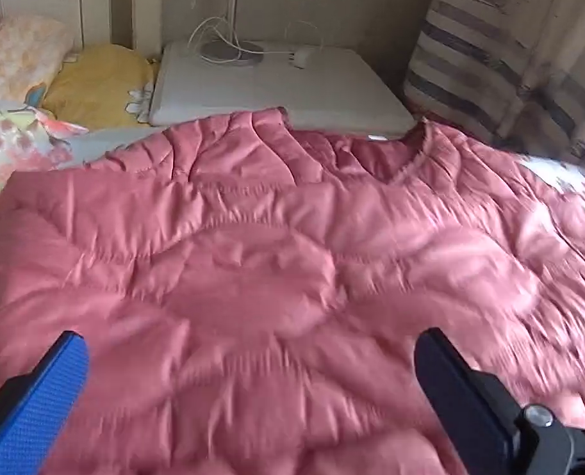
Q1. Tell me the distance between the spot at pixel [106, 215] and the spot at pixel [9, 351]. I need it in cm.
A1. 10.4 cm

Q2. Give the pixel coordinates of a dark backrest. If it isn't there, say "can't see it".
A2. can't see it

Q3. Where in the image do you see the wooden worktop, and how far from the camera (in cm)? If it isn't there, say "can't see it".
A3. can't see it

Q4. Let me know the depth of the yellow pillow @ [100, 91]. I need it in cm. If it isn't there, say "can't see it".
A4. 66.2 cm

